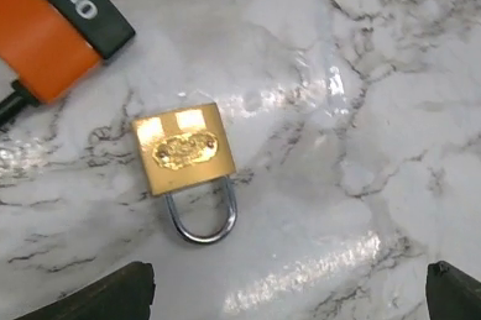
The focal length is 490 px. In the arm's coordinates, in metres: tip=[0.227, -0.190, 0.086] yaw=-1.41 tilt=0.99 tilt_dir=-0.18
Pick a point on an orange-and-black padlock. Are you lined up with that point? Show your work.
Orange-and-black padlock: at (37, 11)
Where the gripper would land if it went straight down: (219, 259)
Gap right in the picture ≈ -0.071 m
Gap up in the picture ≈ 0.088 m
Picture right, in the arm's axes = (cos(yaw), sin(yaw)) = (cos(-1.41), sin(-1.41)) = (0.160, -0.987)
Picture up, in the arm's axes = (-sin(yaw), cos(yaw)) = (0.987, 0.160)
Move = gap right × picture right + gap up × picture up = -0.071 × (0.160, -0.987) + 0.088 × (0.987, 0.160) = (0.075, 0.084) m
New position = tip + move = (0.227, -0.190) + (0.075, 0.084) = (0.302, -0.106) m
Distance to move = √(0.075² + 0.084²) = 0.113 m
Lined up (within 0.02 m)? 0.113 ≥ 0.02, so no
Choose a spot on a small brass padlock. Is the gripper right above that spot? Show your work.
Small brass padlock: at (186, 151)
Where the gripper would land if it went straight down: (219, 259)
Gap right in the picture ≈ -0.017 m
Gap up in the picture ≈ 0.045 m
Picture right, in the arm's axes = (cos(yaw), sin(yaw)) = (cos(-1.41), sin(-1.41)) = (0.160, -0.987)
Picture up, in the arm's axes = (-sin(yaw), cos(yaw)) = (0.987, 0.160)
Move = gap right × picture right + gap up × picture up = -0.017 × (0.160, -0.987) + 0.045 × (0.987, 0.160) = (0.042, 0.024) m
New position = tip + move = (0.227, -0.190) + (0.042, 0.024) = (0.269, -0.166) m
Distance to move = √(0.042² + 0.024²) = 0.048 m
Lined up (within 0.02 m)? 0.048 ≥ 0.02, so no
